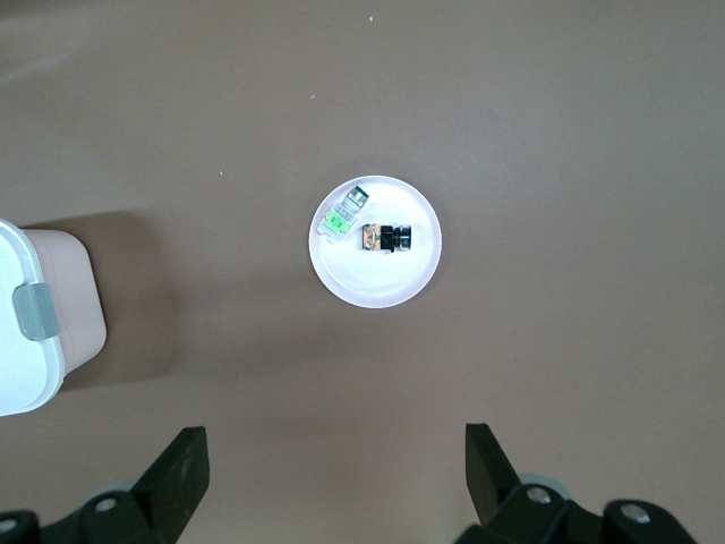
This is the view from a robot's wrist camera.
Of the white lidded box @ (x=35, y=328) and the small pink plate @ (x=385, y=298), the more remote from the camera is the small pink plate.
The distance between the lens and the tiny green-and-white component @ (x=341, y=213) is 59.4 cm.
From the viewpoint of this photo, the orange switch @ (x=385, y=238) is 60.1 cm away.
